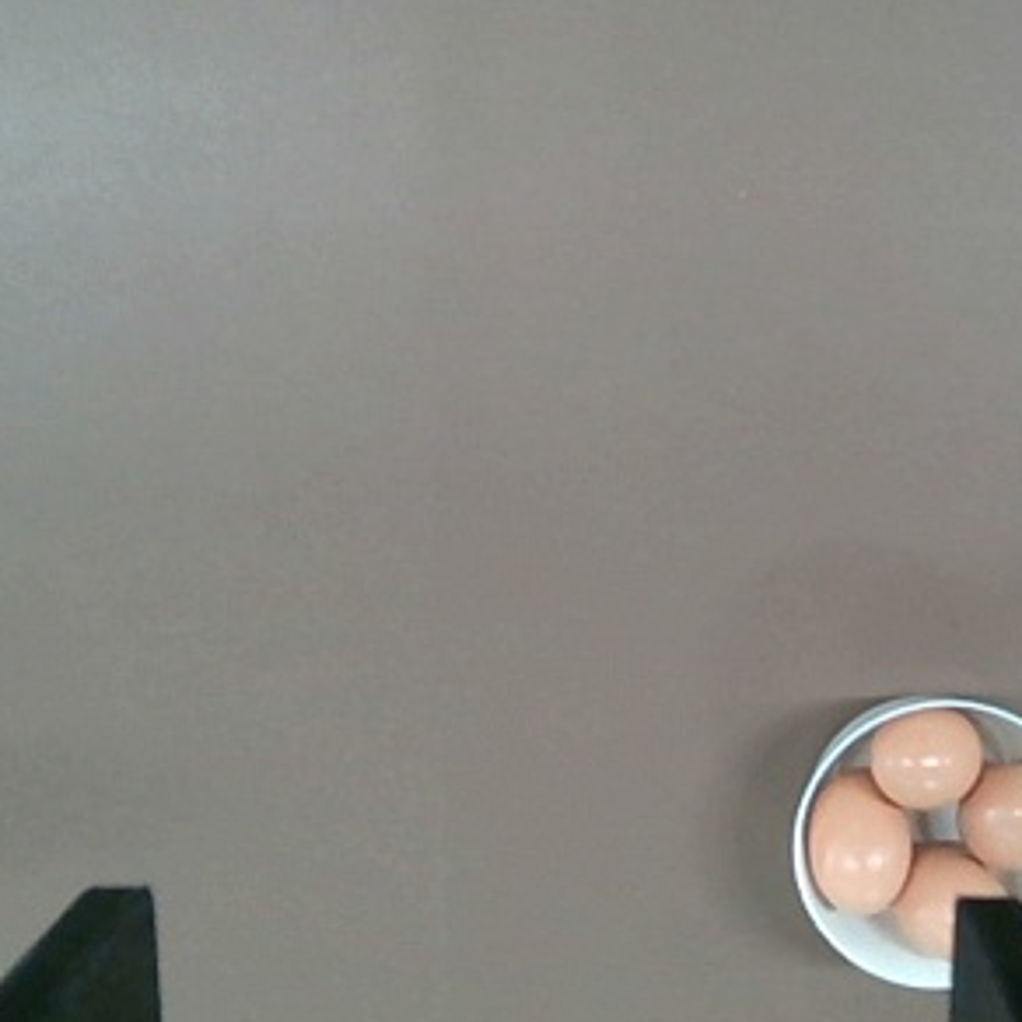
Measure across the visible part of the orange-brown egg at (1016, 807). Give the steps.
Actual size ≈ 4.0 cm
Endpoints: (1016, 764), (1016, 869)
Size in pixels = 869 − 764 = 105 px
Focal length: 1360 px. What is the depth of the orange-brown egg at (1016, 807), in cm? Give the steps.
Depth = focal length × actual size / size in pixels = 1360 × 4.0 / 105 = 51.8 cm
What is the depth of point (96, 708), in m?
0.570
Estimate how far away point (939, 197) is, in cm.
54.9
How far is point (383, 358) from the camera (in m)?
0.555
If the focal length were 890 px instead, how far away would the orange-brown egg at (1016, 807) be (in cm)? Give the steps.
Depth = focal length × actual size / size in pixels = 890 × 4.0 / 105 = 33.9 cm
